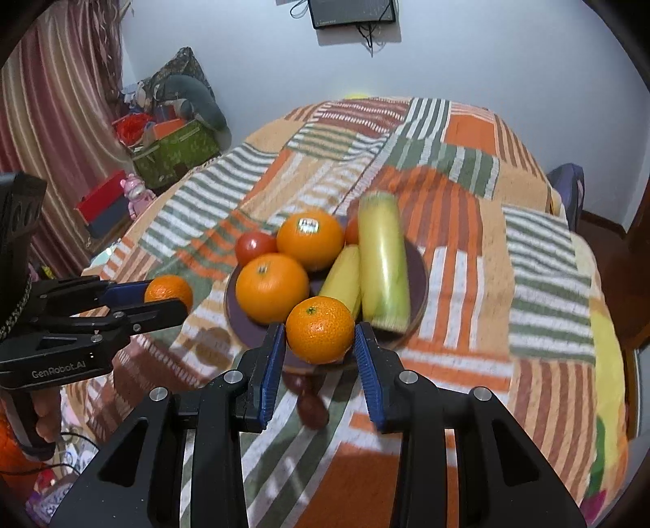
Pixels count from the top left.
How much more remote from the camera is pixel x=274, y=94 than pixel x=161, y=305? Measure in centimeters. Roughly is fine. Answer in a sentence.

I'd say 104 cm.

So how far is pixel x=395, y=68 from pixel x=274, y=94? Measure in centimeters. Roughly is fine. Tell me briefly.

~69 cm

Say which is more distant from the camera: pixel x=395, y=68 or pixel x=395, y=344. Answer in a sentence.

Pixel x=395, y=68 is the farther one.

